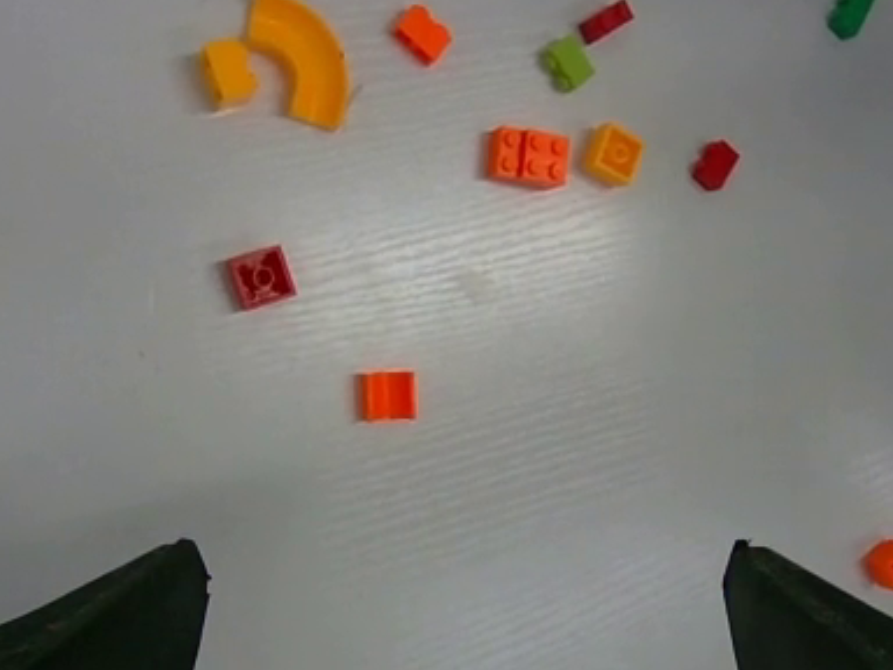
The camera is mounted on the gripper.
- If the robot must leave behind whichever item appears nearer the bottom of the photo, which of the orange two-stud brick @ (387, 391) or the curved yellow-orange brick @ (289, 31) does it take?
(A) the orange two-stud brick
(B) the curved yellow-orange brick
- (B) the curved yellow-orange brick
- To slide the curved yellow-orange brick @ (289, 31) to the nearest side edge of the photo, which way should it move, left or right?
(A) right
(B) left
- (B) left
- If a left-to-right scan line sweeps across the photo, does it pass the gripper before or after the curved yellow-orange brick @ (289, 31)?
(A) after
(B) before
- (A) after
